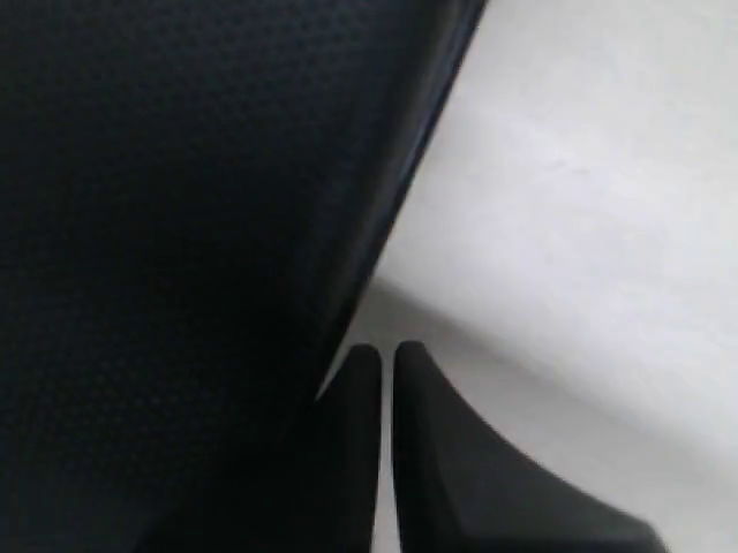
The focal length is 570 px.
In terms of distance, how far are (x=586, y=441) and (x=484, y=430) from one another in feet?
0.200

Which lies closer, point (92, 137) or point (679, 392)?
point (92, 137)

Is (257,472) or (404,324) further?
(404,324)

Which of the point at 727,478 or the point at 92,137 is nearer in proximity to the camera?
the point at 92,137

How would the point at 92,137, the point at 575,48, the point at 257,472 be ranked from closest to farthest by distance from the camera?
1. the point at 257,472
2. the point at 92,137
3. the point at 575,48

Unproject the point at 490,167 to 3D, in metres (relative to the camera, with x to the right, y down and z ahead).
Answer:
(0.026, -0.018, 0.119)

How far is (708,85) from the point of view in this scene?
0.117 m

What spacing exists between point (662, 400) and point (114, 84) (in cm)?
12.7

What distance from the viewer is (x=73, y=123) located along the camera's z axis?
0.308ft

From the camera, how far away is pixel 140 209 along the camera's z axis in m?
0.095

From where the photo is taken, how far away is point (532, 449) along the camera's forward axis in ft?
0.425

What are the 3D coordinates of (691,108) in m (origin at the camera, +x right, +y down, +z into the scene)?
(0.067, -0.030, 0.118)

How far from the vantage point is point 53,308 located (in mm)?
98

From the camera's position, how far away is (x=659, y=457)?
13.1 centimetres

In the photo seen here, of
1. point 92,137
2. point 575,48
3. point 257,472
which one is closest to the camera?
point 257,472

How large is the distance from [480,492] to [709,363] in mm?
90

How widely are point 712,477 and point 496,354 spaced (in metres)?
0.059

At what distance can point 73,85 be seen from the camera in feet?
0.305

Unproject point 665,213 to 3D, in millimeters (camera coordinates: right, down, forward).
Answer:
(63, -9, 121)

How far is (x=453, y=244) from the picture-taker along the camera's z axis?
0.122 m

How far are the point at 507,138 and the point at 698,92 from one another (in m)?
0.040

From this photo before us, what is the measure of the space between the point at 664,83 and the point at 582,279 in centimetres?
4.3

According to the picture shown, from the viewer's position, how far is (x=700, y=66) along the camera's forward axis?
0.117 m
